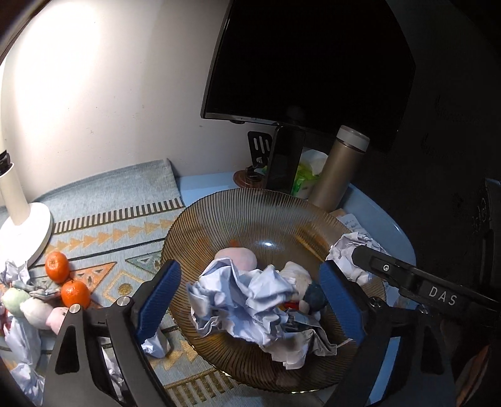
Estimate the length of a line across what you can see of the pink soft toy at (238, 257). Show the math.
Real size ~ 4.9 cm
Edges: (221, 249), (256, 265)
Apparent size = sqrt((256 - 221)**2 + (265 - 249)**2) = 38 px
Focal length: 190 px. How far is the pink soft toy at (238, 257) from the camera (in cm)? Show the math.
Distance from the camera = focal length * real size / apparent size = 190 * 4.9 / 38 = 24.5 cm
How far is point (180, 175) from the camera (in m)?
0.40
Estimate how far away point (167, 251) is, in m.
0.17
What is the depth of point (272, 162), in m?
0.35
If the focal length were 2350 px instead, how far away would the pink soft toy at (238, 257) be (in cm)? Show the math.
Distance from the camera = focal length * real size / apparent size = 2350 * 4.9 / 38 = 303.0 cm
